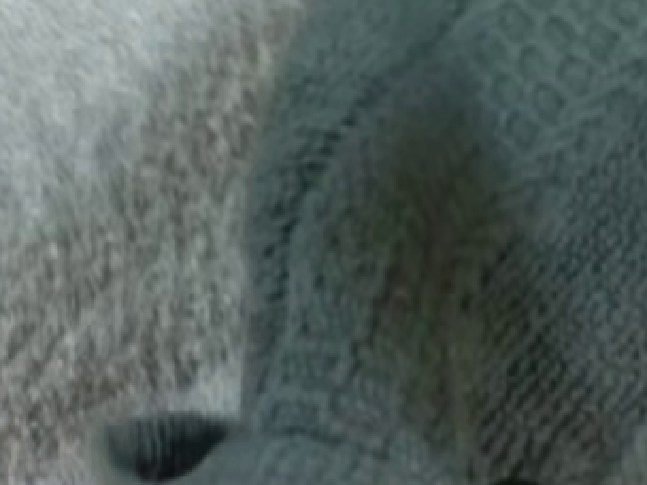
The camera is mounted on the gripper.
1. How far away from the viewer does the spot at <197, 167> sit? Roughly is fine. Don't use digits.
twenty-seven centimetres
2. Determine whether the spot at <208, 53> is located at a distance greater than 60 centimetres from the camera.
no
3. Camera-to-spot at <153, 355> range? Roughly is fine. Don't use digits.
twenty-six centimetres
4. I want to know how far the spot at <78, 482> is from the camera. Roughly is fine. Don't use digits.
twenty-six centimetres
5. Give the depth of the spot at <149, 336> relative to the camera. Roughly is fine. Don't use digits.
twenty-seven centimetres
